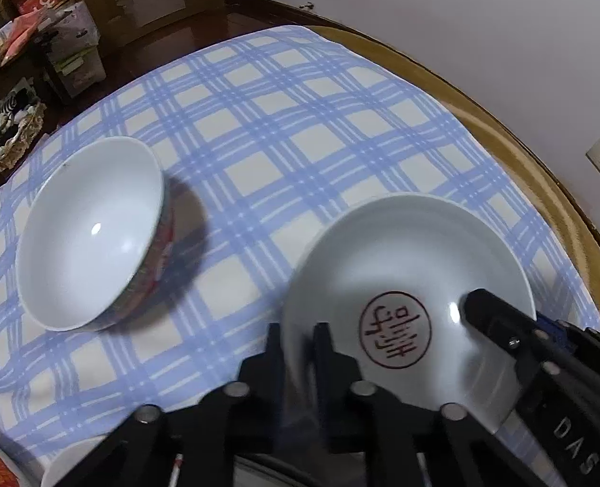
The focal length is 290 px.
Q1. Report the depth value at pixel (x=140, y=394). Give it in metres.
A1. 0.125

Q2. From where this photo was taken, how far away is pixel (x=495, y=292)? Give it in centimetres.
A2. 12.0

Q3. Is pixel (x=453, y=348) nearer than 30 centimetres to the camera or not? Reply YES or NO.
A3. YES

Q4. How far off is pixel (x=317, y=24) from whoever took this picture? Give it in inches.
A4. 43.2

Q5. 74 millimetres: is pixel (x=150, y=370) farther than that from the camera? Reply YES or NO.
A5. YES

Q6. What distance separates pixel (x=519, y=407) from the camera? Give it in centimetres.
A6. 6.1

